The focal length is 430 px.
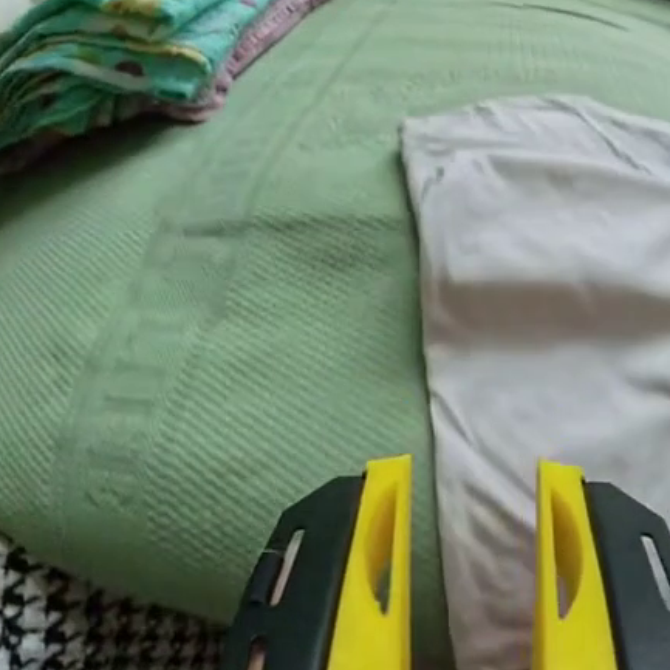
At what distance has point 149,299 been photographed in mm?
320

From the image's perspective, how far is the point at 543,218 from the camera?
27.3cm

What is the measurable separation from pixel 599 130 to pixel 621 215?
0.379 feet

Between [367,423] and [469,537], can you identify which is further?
[367,423]

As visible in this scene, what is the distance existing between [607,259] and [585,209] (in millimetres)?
45

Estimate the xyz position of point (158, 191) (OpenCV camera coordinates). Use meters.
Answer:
(-0.165, -0.138, 0.402)

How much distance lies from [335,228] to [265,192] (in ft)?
0.26

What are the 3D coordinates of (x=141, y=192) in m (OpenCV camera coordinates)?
(-0.185, -0.141, 0.408)

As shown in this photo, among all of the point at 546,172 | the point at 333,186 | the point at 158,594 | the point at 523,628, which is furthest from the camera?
the point at 333,186

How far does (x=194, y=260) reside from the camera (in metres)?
0.33

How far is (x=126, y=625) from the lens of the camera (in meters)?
0.32

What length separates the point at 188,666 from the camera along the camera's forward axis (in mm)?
364

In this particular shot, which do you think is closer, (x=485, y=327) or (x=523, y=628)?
(x=523, y=628)

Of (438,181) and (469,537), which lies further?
(438,181)

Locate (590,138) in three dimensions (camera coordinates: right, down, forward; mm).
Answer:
(194, -184, 324)

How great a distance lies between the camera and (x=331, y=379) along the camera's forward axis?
25.4 centimetres

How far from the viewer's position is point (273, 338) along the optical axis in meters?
0.28

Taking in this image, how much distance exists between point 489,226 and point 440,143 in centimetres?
9.3

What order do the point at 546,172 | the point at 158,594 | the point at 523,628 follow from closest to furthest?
1. the point at 523,628
2. the point at 158,594
3. the point at 546,172

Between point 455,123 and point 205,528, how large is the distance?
0.34m

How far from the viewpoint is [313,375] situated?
259mm

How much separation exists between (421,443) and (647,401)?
0.439ft

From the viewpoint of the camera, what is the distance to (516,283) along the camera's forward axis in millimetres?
251
